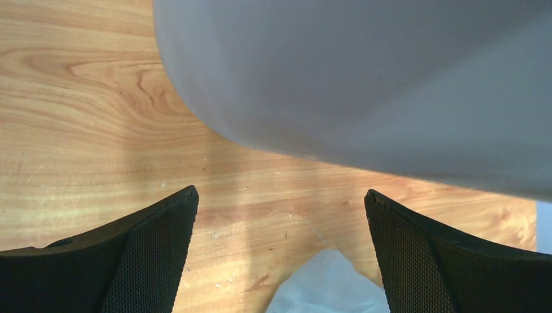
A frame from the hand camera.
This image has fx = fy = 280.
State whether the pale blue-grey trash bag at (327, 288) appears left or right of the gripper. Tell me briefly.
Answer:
Confirmed: right.
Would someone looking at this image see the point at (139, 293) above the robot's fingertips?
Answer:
No.
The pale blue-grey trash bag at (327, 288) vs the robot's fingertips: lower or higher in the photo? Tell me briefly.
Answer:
In the photo, the pale blue-grey trash bag at (327, 288) appears lower than the robot's fingertips.
